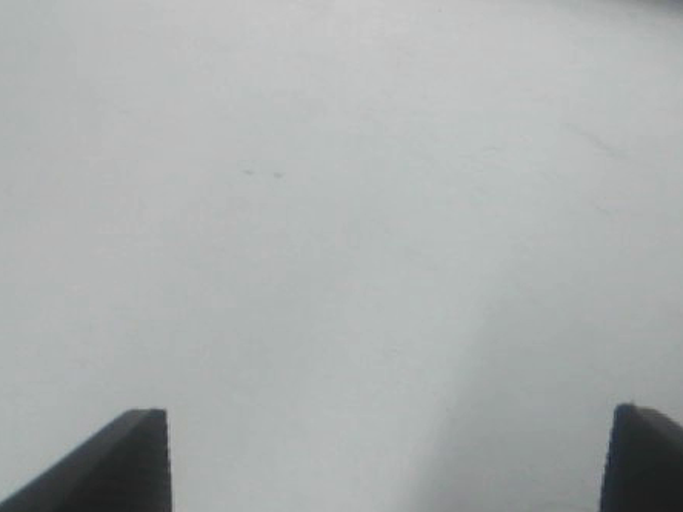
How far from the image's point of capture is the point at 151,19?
0.935 ft

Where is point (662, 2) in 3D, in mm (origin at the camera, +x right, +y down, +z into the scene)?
(102, -80, 241)

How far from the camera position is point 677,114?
0.745 ft

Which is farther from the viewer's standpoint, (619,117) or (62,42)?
(62,42)

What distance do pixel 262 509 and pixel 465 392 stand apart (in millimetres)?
64

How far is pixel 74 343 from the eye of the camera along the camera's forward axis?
24.4 centimetres

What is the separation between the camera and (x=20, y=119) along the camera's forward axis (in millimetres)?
281

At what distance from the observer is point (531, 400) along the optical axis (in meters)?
0.207

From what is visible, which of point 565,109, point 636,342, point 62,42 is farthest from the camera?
point 62,42

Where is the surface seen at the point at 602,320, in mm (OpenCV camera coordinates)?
(73, 18, 210)

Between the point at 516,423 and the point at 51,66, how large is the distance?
0.206 metres

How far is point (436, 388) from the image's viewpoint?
8.41 inches

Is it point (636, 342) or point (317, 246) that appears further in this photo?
point (317, 246)

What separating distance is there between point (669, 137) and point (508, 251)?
59mm

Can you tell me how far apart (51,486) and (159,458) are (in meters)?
0.024

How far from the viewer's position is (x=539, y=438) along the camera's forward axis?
0.665 feet

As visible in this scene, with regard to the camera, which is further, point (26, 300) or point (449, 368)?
point (26, 300)

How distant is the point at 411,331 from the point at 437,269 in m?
0.020

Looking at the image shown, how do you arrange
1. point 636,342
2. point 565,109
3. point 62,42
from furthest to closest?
point 62,42 > point 565,109 > point 636,342

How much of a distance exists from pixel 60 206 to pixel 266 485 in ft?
0.390

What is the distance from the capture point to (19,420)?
23.9 centimetres

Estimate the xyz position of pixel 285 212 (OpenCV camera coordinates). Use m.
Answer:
(-0.018, -0.014, 0.244)

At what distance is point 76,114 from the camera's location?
277 millimetres
